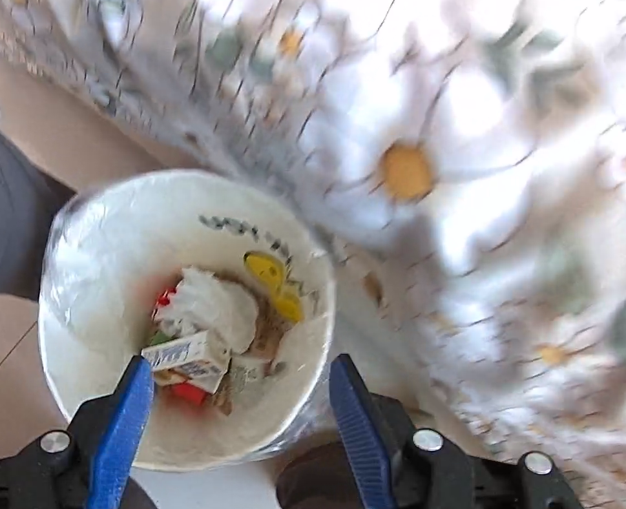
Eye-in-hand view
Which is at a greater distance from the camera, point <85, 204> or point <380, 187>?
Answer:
point <85, 204>
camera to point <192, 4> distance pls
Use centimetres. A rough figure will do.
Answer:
14
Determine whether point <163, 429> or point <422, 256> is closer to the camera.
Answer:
point <422, 256>
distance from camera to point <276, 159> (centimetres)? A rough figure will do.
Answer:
17
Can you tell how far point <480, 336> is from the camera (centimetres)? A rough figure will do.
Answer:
16
